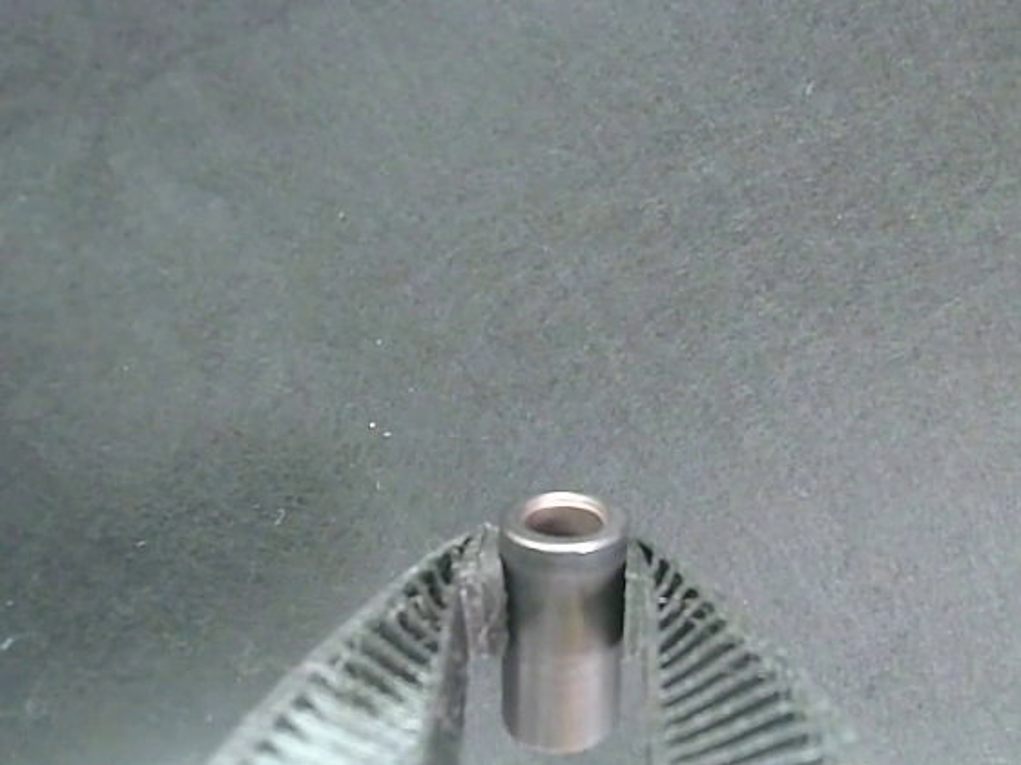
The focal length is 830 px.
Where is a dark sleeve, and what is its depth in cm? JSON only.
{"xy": [564, 618], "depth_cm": 12.1}
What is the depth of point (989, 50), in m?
0.230
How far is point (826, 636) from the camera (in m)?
0.221
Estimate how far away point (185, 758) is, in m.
0.198
